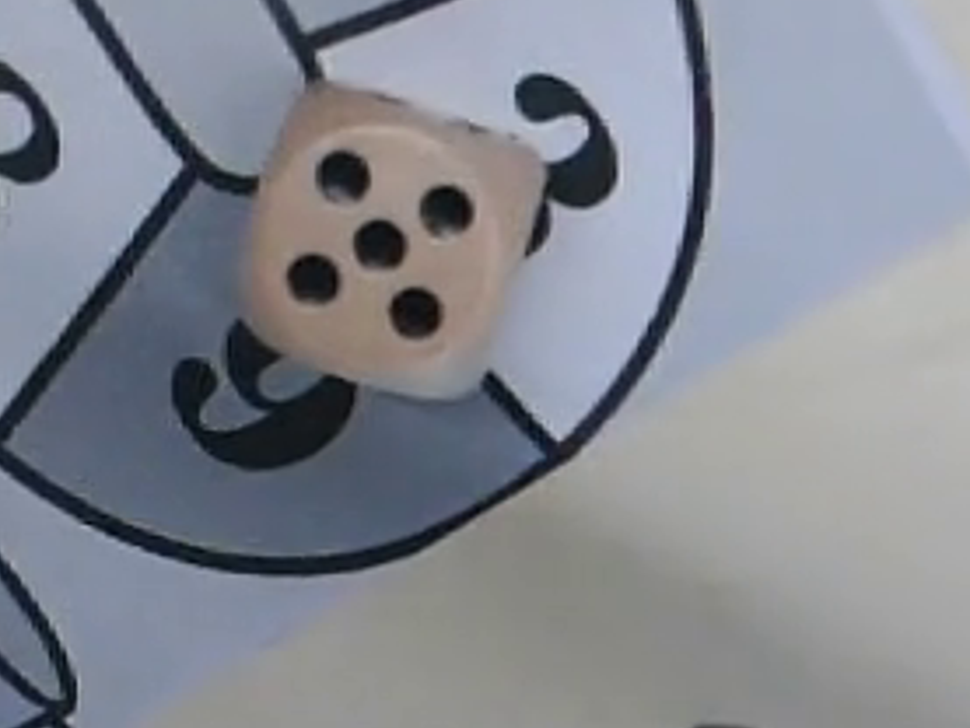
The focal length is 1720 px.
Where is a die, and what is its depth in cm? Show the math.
Position in the image: (390, 232)
Edge pixels: (342, 375), (428, 112)
Apparent size = sqrt((428 - 342)^2 + (375 - 112)^2) = 277 px
True size ≈ 3.0 cm
Depth = focal length * true size / apparent size = 1720 * 3.0 / 277 = 18.6 cm
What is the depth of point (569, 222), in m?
0.211
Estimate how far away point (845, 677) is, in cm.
22.3
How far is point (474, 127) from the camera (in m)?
0.195
